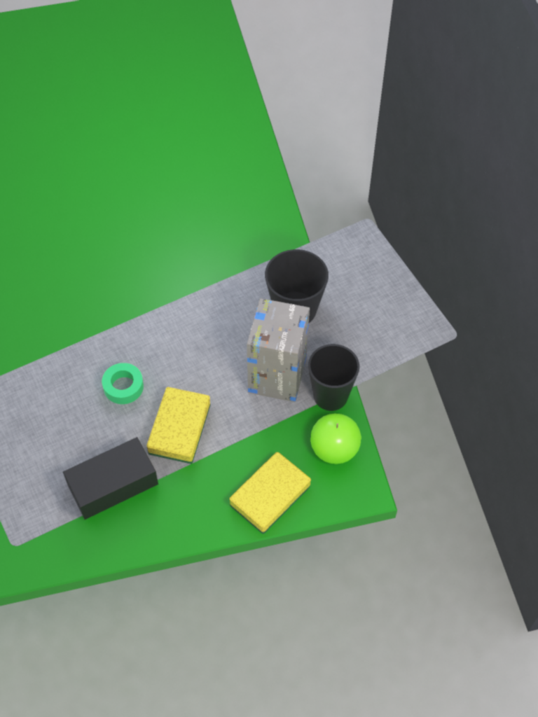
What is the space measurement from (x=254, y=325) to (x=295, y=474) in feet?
0.670

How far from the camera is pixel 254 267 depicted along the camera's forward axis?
1.627 metres

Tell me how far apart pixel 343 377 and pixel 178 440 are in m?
0.247

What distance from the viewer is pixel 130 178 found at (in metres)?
1.720

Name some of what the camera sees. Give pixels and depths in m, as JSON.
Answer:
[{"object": "box", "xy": [277, 349], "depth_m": 1.397}, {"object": "sponge", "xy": [178, 425], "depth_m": 1.455}]

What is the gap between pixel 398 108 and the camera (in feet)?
7.352

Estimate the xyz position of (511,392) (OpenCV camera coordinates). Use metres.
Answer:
(0.429, 0.060, 1.907)

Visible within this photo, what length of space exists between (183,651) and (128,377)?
76.0 cm

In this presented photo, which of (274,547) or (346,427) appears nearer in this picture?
(346,427)

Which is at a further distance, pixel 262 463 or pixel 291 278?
pixel 291 278

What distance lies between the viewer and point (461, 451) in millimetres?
2278

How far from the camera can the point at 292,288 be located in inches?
62.69

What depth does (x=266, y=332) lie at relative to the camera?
1.410m

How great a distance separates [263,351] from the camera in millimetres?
1409

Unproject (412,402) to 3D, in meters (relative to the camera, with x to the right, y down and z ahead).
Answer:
(0.313, 0.097, 2.349)

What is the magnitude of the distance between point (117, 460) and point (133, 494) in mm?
52

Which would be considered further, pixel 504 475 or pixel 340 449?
pixel 504 475

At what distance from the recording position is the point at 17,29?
1902mm
